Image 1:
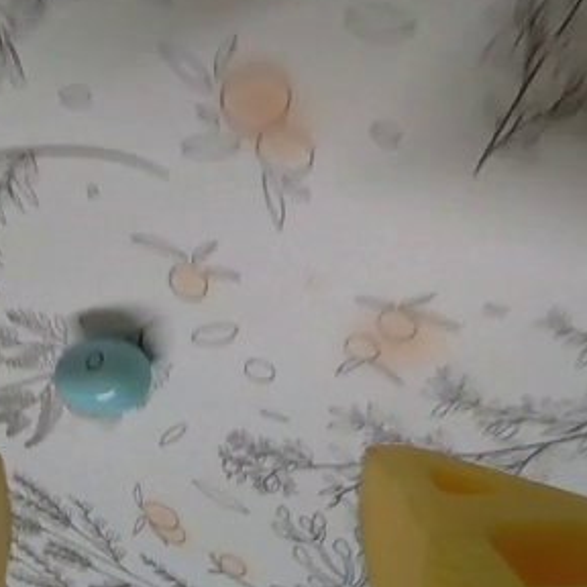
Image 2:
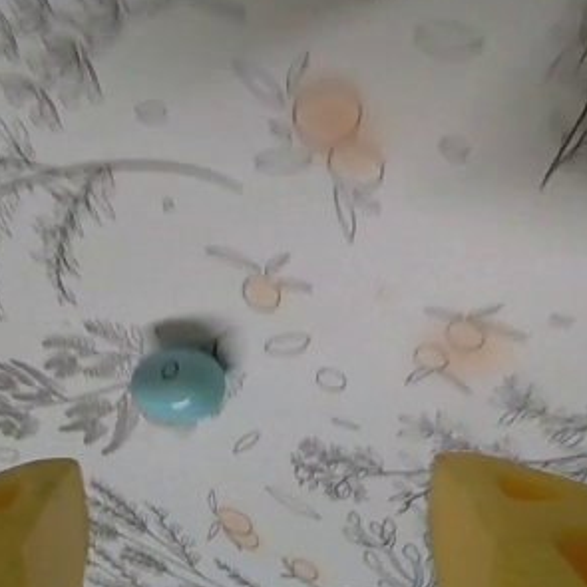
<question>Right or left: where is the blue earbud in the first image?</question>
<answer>left</answer>
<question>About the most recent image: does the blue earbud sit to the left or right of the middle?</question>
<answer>left</answer>
